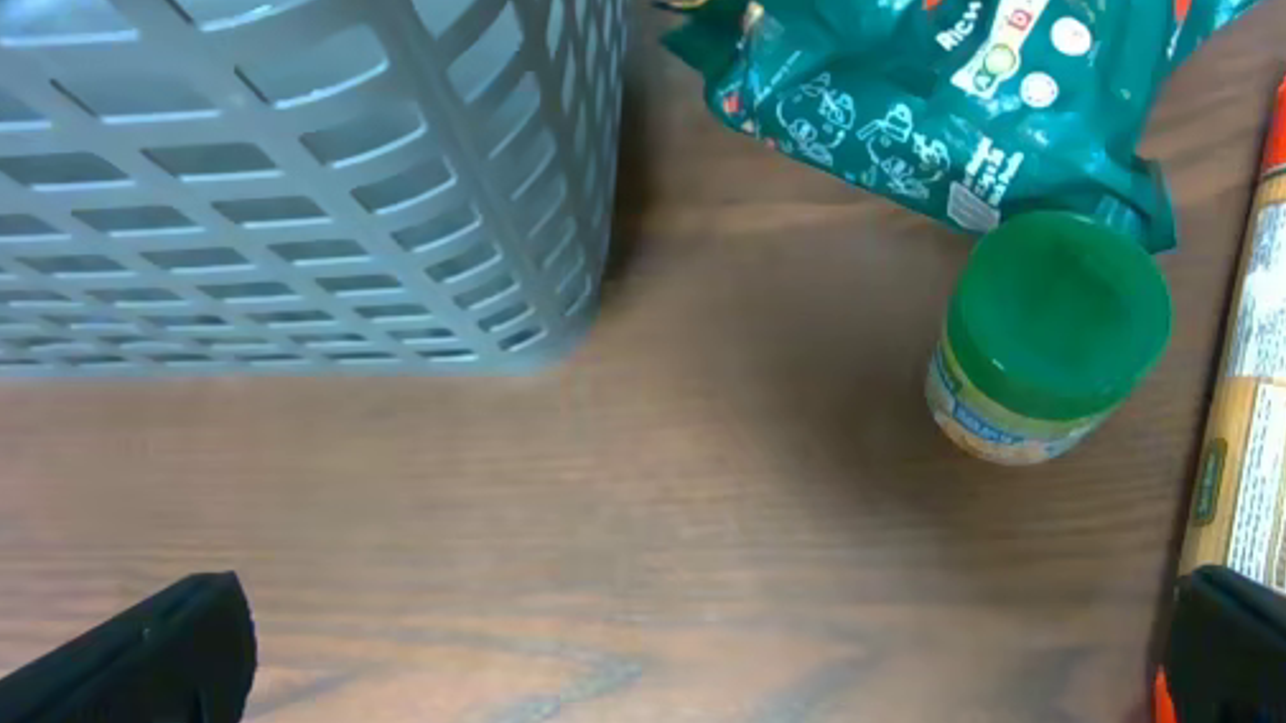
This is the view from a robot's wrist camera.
> open gripper how much for the green-lidded jar (metres)? Just the number.
0.060
> How long do you think the green-lidded jar is (metres)? Just the number.
0.093
> How far is the teal packet at pixel (x=940, y=31) located from the green-lidded jar at pixel (x=1055, y=337) (metres)? Just the number.
0.136
> Given the teal packet and the green-lidded jar, return the one farther from the camera.
teal packet
